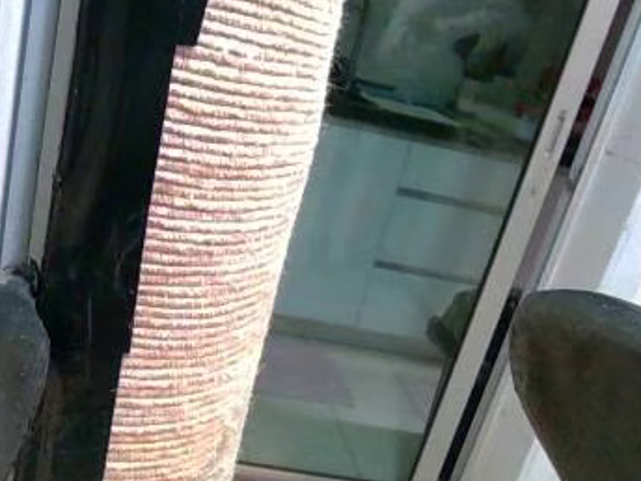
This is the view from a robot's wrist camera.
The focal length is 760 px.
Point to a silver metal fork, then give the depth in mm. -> I don't see any silver metal fork in this image.
Is there a black edge strip in view? Return a boolean. -> true
